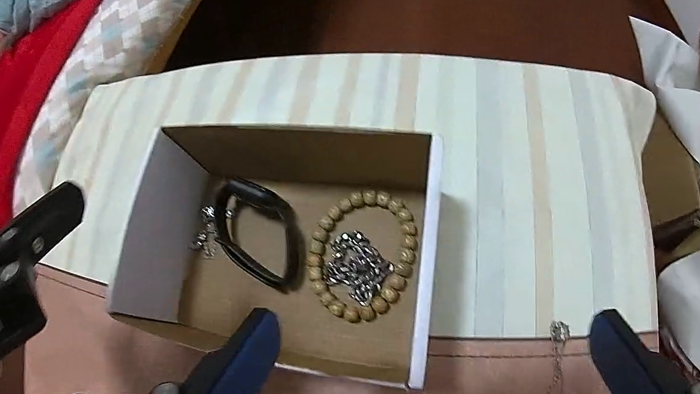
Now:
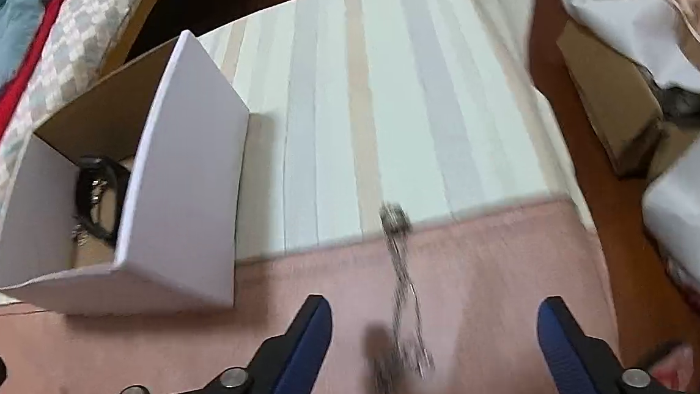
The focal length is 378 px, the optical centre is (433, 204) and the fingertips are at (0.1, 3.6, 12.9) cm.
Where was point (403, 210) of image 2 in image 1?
[568, 328]
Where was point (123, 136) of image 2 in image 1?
[269, 163]
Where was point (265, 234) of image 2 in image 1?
[457, 321]
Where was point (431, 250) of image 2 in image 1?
[578, 354]
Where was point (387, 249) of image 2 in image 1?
[550, 351]
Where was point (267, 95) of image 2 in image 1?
[456, 177]
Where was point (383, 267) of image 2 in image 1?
[545, 362]
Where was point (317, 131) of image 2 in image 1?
[506, 238]
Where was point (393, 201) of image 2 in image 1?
[562, 320]
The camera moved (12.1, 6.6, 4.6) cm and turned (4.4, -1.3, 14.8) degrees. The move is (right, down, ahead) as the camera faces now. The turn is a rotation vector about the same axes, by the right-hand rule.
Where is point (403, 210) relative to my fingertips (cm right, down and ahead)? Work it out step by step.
Match in image 1: (568, 328)
Lens distortion: too large to triangulate
Estimated depth ~ 16.8 cm
Right of the camera = (x - centre x) * depth / focal length = (403 - 433) * 16.8 / 378 = -1.3 cm
Down from the camera = (y - centre y) * depth / focal length = (210 - 204) * 16.8 / 378 = 0.3 cm
Offset = (right, down, depth) - fingertips = (-1.3, 0.3, 16.8) - (0.1, 3.6, 12.9) = (-1.4, -3.3, 3.9) cm
Between the fingers? no
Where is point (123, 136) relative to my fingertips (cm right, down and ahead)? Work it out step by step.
Match in image 1: (269, 163)
Lens distortion: too large to triangulate
Estimated depth ~ 18.7 cm
Right of the camera ~ -21.0 cm
Down from the camera ~ -4.6 cm
Offset = (right, down, depth) - fingertips = (-21.0, -4.6, 18.7) - (0.1, 3.6, 12.9) = (-21.1, -8.2, 5.8) cm
Between the fingers? no
